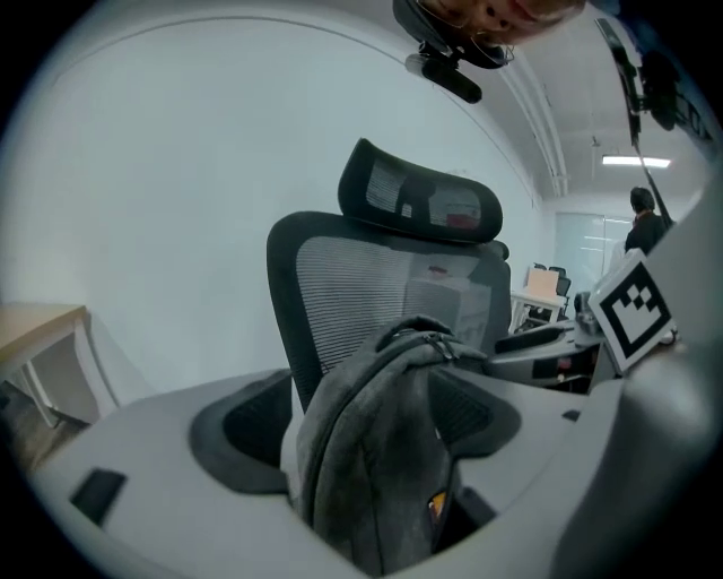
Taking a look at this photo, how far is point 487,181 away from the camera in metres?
0.969

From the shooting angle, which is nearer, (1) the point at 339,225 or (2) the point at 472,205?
(1) the point at 339,225

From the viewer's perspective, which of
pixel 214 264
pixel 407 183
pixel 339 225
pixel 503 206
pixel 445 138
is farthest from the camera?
pixel 503 206

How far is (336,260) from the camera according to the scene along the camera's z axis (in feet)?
0.764

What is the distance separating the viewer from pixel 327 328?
0.218m

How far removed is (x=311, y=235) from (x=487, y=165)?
60.20 inches

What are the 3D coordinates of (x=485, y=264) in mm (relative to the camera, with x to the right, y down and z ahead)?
(284, -59, 343)

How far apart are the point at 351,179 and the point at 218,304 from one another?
1.657ft

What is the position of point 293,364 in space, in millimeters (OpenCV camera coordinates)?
(-88, 95, 197)

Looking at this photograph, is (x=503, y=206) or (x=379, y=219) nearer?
(x=379, y=219)

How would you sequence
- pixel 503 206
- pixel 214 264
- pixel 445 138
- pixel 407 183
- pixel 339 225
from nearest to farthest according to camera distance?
1. pixel 339 225
2. pixel 407 183
3. pixel 214 264
4. pixel 445 138
5. pixel 503 206

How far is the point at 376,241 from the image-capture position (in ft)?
0.871

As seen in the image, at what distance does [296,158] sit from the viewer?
0.444 meters

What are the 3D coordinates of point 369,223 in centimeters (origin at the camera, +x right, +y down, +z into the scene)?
(1.2, -10.2, 25.2)

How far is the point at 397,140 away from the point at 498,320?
778 mm

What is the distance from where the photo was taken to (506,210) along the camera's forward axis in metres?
1.180

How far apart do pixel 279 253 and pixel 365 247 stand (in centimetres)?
12.4

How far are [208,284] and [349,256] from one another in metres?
0.458

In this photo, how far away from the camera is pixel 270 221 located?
0.454 m

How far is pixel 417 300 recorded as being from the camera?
287 mm

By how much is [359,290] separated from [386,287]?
0.157 ft

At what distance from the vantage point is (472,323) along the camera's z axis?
0.326 meters

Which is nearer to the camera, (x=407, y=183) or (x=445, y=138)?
(x=407, y=183)
